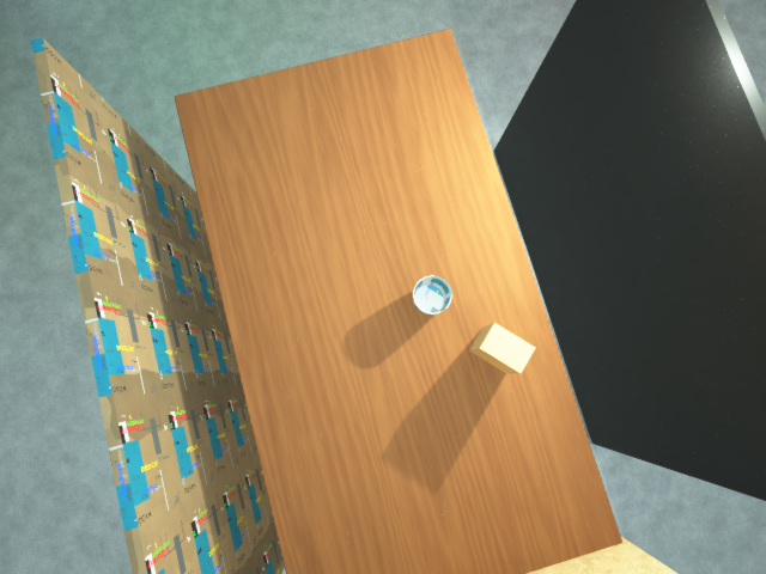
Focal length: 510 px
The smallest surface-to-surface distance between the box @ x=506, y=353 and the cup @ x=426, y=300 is 8cm.
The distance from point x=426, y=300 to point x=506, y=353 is 19cm.
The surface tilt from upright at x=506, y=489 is 90°.
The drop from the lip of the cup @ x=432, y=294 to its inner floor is 6cm.
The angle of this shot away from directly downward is 9°.
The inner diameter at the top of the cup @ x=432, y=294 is 7cm.
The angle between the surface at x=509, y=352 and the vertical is 90°.
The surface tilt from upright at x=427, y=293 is 90°.
